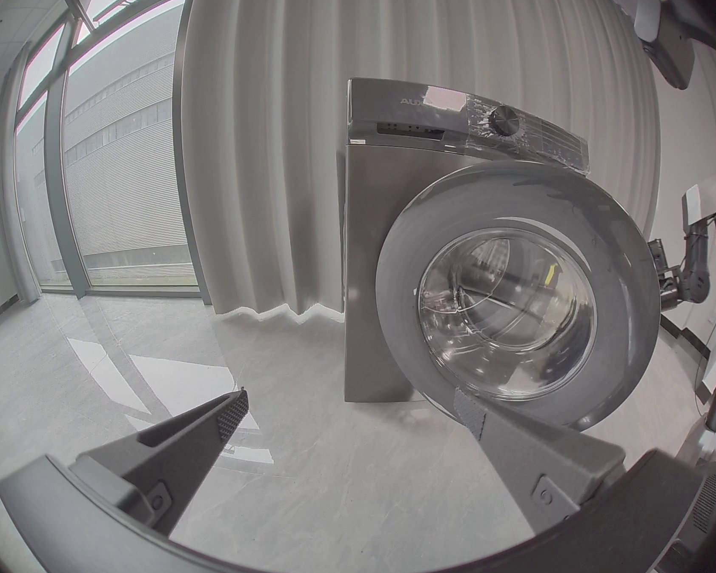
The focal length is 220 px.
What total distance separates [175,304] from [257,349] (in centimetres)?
74.5

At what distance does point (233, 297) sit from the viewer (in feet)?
3.375

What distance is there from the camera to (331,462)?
1.635 ft

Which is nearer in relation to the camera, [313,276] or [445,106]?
[445,106]

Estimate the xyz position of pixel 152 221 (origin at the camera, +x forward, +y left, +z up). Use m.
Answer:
(0.929, 1.163, 0.369)

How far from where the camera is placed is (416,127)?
31.7 centimetres

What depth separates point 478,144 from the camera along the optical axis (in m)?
0.332

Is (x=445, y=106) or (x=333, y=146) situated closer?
(x=445, y=106)

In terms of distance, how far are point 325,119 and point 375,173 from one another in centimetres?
56.5

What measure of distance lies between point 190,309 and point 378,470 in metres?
1.229

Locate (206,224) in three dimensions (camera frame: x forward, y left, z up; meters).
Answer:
(0.822, 0.657, 0.268)

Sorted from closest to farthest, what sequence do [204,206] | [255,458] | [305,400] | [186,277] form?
[255,458], [305,400], [204,206], [186,277]

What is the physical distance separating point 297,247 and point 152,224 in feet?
3.055

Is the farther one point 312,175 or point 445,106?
point 312,175

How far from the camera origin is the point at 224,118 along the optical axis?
0.643 metres

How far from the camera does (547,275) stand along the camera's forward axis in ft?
1.556

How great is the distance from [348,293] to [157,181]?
47.73 inches

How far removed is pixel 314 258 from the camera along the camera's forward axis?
99.7 cm

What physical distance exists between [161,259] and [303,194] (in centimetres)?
103.2

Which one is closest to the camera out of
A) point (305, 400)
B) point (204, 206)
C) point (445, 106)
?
point (445, 106)

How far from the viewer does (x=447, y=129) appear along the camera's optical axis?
1.045ft

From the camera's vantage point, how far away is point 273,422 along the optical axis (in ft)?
1.933

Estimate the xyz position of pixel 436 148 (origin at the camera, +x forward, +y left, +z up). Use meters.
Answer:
(0.341, -0.140, 0.242)
